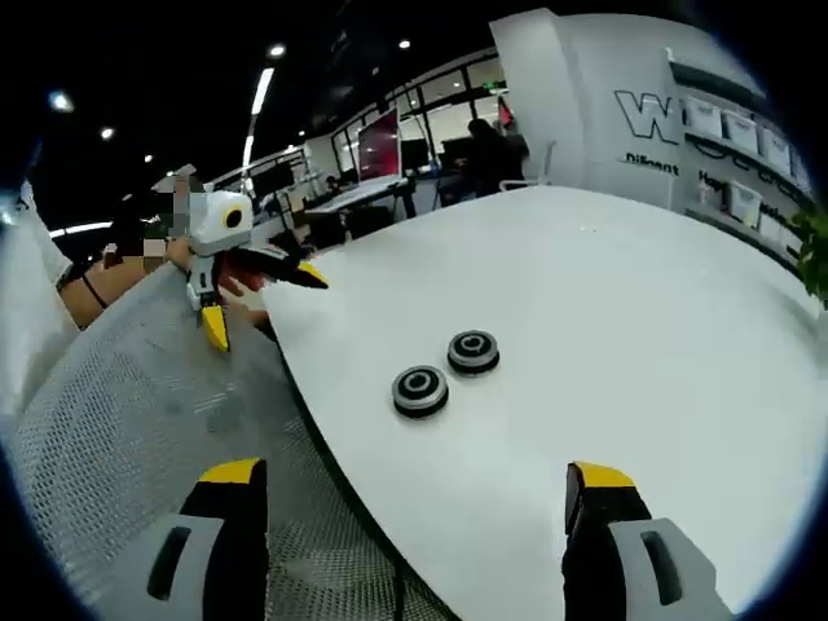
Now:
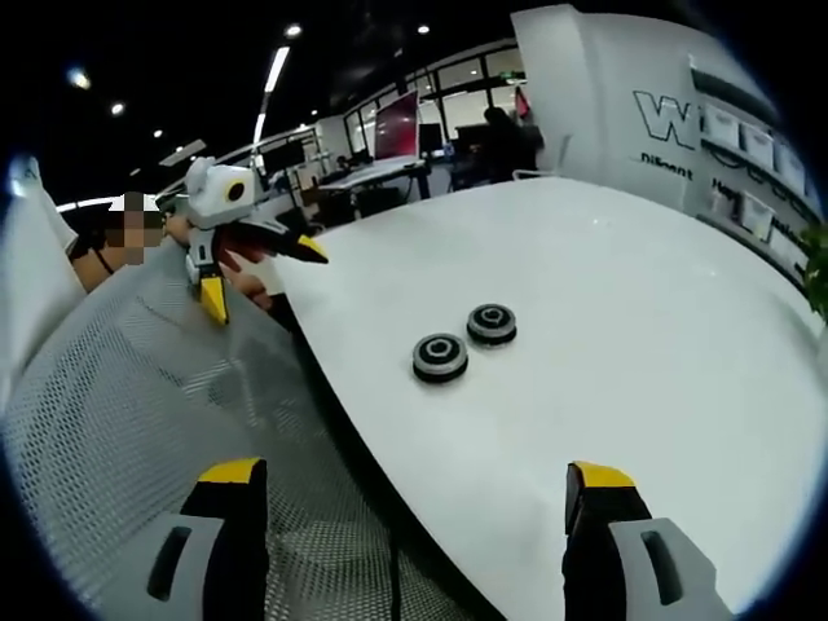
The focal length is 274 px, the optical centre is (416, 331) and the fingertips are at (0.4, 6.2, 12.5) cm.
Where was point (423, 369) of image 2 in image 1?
[403, 405]
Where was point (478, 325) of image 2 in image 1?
[458, 355]
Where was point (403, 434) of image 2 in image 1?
[385, 470]
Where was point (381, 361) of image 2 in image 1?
[364, 396]
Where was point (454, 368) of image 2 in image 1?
[435, 401]
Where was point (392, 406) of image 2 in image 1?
[375, 442]
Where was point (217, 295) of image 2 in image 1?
[218, 324]
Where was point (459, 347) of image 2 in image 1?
[439, 379]
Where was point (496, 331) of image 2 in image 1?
[477, 360]
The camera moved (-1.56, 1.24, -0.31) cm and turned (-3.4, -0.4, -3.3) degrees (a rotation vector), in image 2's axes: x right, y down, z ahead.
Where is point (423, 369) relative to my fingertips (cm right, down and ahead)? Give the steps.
In image 1: (403, 405)
Lens distortion: small
Without the rotation = (403, 405) rotated by (3.4, 0.4, 3.3) degrees = (401, 387)
Shift in x = 401 − 423 = -22 px
Pixels from centre = 401 − 416 = -15 px
Depth = (focal length × move right − pixels from centre × move ahead) ÷ shift = (274 × (-1.56) − (-15) × (-0.31)) ÷ (-22) = (-427.44 − 4.65) ÷ (-22) = -432.09 ÷ (-22) = 19.6 cm
Right of the camera = (x − centre x) × depth ÷ focal length = (423 − 416) × 19.6 ÷ 274 = 0.5 cm
Down from the camera = (y − centre y) × depth ÷ focal length = (369 − 331) × 19.6 ÷ 274 = 2.7 cm
Offset = (right, down, depth) − fingertips = (0.5, 2.7, 19.6) − (0.4, 6.2, 12.5) = (0.1, -3.5, 7.1) cm
Between the fingers? no
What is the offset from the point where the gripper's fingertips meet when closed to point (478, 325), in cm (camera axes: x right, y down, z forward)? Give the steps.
In image 1: (458, 355)
Lens distortion: small
Without the rotation = (458, 355) rotated by (3.4, 0.4, 3.3) degrees = (459, 341)
Shift in x = 459 − 478 = -19 px
Pixels from centre = 459 − 416 = 43 px
Depth = (focal length × move right − pixels from centre × move ahead) ÷ shift = (274 × (-1.56) − 43 × (-0.31)) ÷ (-19) = (-427.44 − (-13.33)) ÷ (-19) = -414.11 ÷ (-19) = 21.8 cm
Right of the camera = (x − centre x) × depth ÷ focal length = (478 − 416) × 21.8 ÷ 274 = 4.9 cm
Down from the camera = (y − centre y) × depth ÷ focal length = (325 − 331) × 21.8 ÷ 274 = -0.5 cm
Offset = (right, down, depth) − fingertips = (4.9, -0.5, 21.8) − (0.4, 6.2, 12.5) = (4.5, -6.7, 9.3) cm
Between the fingers? no
